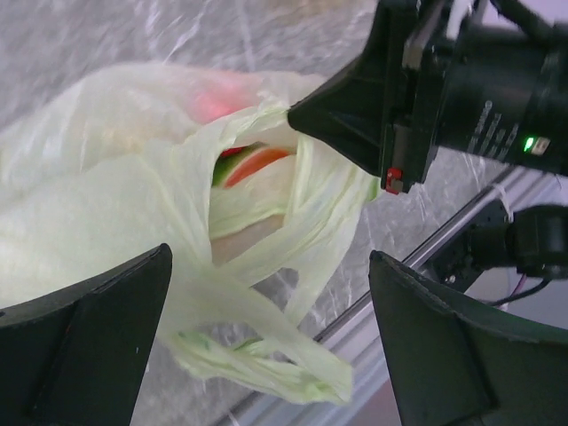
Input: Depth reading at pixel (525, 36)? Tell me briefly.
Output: Estimated at 141 millimetres.
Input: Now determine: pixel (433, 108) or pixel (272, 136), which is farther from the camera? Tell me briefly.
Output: The more distant is pixel (272, 136).
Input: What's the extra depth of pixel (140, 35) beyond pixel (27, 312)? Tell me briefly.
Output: 266 millimetres.
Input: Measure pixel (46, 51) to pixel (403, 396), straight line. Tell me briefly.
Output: 374 millimetres or so.
